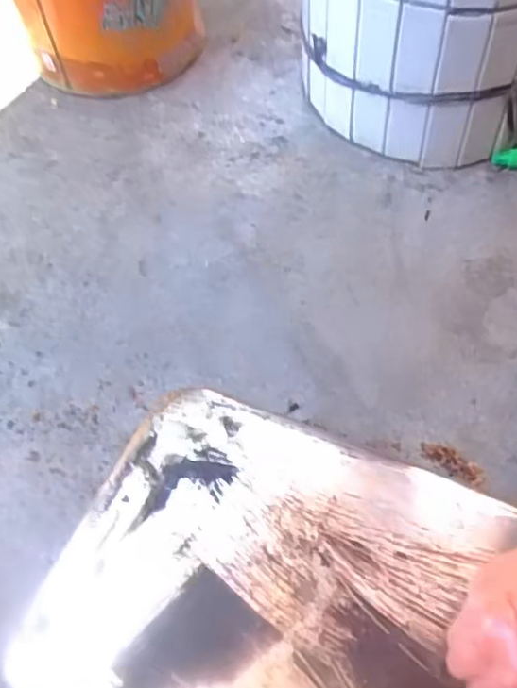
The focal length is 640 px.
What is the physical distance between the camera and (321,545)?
1.555 ft

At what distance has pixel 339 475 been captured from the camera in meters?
0.505

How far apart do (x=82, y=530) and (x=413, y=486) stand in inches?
10.29

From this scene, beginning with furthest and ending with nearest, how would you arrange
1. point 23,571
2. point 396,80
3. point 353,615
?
point 396,80 > point 23,571 > point 353,615

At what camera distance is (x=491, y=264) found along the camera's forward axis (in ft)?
2.679

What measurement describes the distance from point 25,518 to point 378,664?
415 millimetres

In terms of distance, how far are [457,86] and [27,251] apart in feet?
1.943

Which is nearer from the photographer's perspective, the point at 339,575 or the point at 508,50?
the point at 339,575

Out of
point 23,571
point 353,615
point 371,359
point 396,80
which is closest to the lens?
point 353,615

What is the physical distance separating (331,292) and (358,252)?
7.6 cm

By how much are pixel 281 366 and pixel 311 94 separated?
1.489 ft

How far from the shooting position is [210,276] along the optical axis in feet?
2.796

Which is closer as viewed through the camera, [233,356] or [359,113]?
[233,356]

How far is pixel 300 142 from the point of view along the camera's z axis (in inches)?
38.78

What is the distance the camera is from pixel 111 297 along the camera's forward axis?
0.850m

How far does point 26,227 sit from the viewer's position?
94.5 cm

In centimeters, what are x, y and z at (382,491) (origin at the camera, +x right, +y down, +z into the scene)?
(10.0, 11.9, 49.4)

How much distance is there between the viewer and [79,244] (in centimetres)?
91.4

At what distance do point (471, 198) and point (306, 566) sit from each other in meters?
0.607

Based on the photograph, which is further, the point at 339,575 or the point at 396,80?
the point at 396,80

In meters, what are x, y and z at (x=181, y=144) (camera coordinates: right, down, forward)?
(-0.106, -0.286, 1.002)

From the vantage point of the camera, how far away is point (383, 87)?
86.1 cm

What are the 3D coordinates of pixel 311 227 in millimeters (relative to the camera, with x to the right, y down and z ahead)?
(76, -152, 892)
